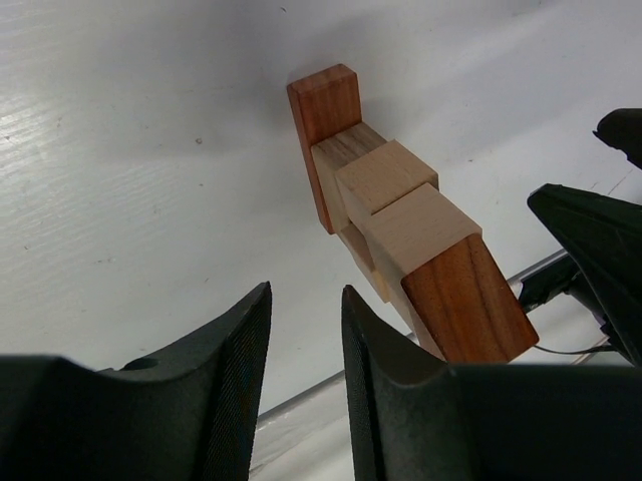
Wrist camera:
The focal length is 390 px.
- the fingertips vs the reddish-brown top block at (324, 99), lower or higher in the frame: lower
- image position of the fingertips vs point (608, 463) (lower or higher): higher
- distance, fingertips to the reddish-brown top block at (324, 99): 0.085 m
